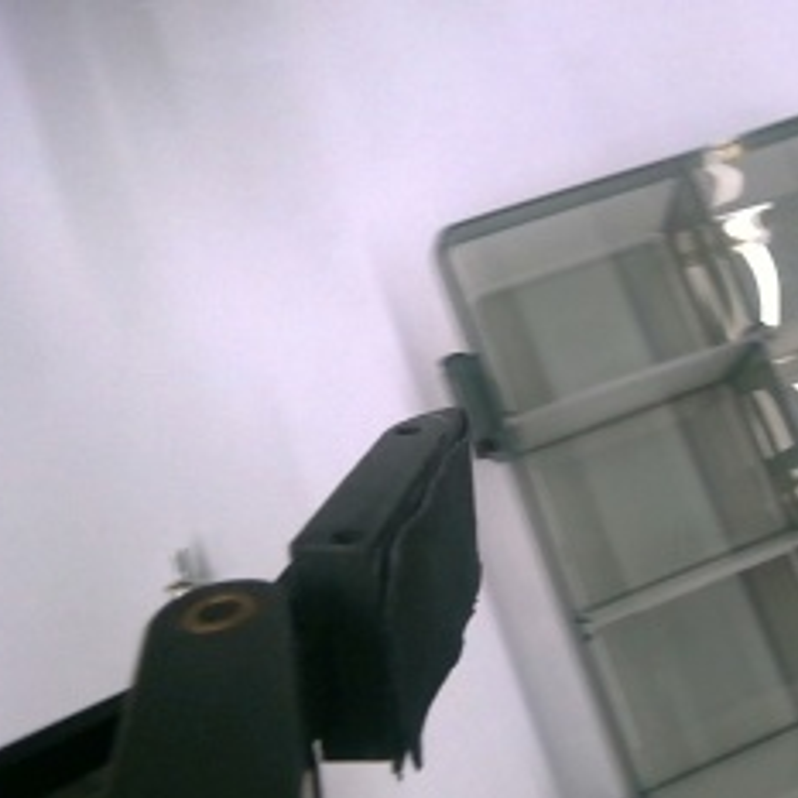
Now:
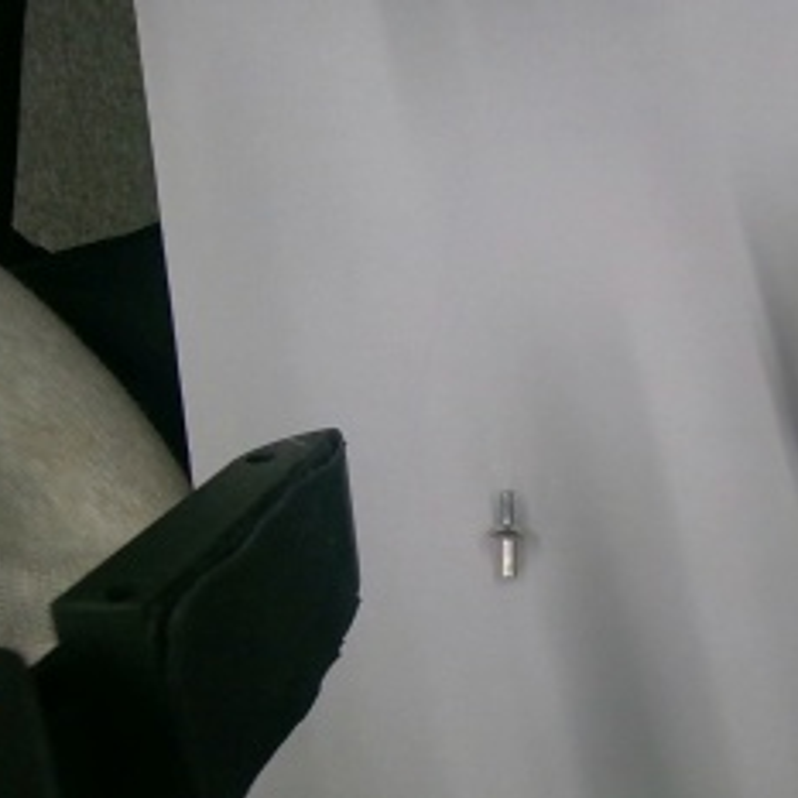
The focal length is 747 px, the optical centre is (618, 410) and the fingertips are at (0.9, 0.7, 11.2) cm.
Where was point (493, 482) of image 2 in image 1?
[170, 543]
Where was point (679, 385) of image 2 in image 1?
[330, 429]
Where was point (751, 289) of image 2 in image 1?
[387, 331]
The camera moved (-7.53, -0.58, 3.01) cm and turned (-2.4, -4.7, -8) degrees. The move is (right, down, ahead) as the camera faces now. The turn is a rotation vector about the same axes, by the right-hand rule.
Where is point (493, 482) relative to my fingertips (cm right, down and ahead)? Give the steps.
Match in image 1: (170, 543)
Lens distortion: small
Without the rotation = (170, 543) rotated by (2.4, 4.7, 8) degrees = (240, 450)
Shift in x = 240 - 493 = -253 px
Pixels from centre = 240 - 618 = -378 px
Depth = (focal length × move right - pixels from centre × move ahead) / shift = (747 × (-7.53) - (-378) × 3.01) / (-253) = (-5624.91 - (-1137.78)) / (-253) = -4487.13 / (-253) = 17.7 cm
Right of the camera = (x - centre x) × depth / focal length = (493 - 618) × 17.7 / 747 = -3.0 cm
Down from the camera = (y - centre y) × depth / focal length = (482 - 410) × 17.7 / 747 = 1.7 cm
From the fingertips = (right, down, depth) - fingertips = (-3.0, 1.7, 17.7) - (0.9, 0.7, 11.2) = (-3.9, 1.0, 6.5) cm
Between the fingers? no
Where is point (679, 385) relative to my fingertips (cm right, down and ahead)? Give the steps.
Match in image 1: (330, 429)
Lens distortion: small
Without the rotation = (330, 429) rotated by (2.4, 4.7, 8) degrees = (400, 363)
Shift in x = 400 - 679 = -279 px
Pixels from centre = 400 - 618 = -218 px
Depth = (focal length × move right - pixels from centre × move ahead) / shift = (747 × (-7.53) - (-218) × 3.01) / (-279) = (-5624.91 - (-656.18)) / (-279) = -4968.73 / (-279) = 17.8 cm
Right of the camera = (x - centre x) × depth / focal length = (679 - 618) × 17.8 / 747 = 1.5 cm
Down from the camera = (y - centre y) × depth / focal length = (385 - 410) × 17.8 / 747 = -0.6 cm
From the fingertips = (right, down, depth) - fingertips = (1.5, -0.6, 17.8) - (0.9, 0.7, 11.2) = (0.6, -1.3, 6.6) cm
Between the fingers? no
